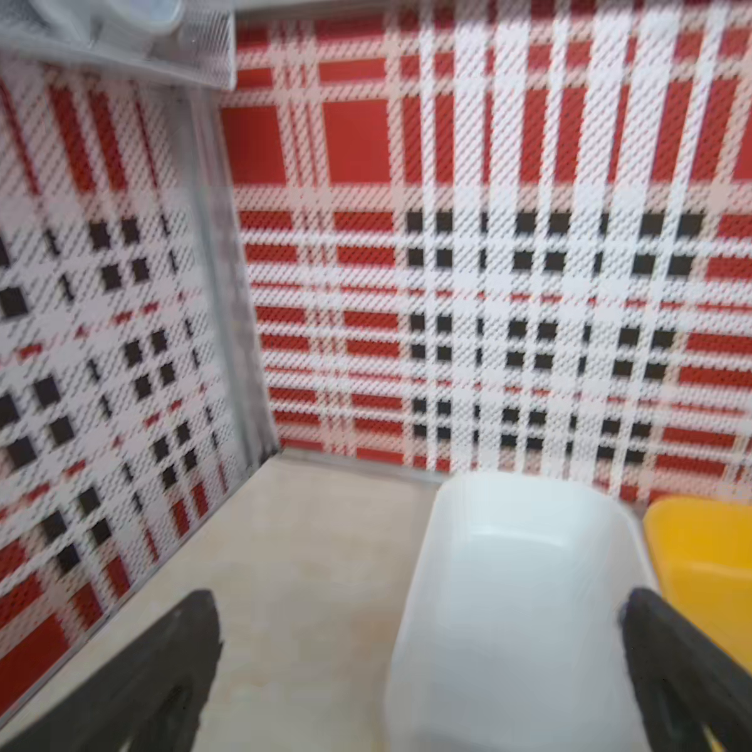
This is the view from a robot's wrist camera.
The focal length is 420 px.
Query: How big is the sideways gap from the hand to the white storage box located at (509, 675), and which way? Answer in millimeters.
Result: 66 millimeters right
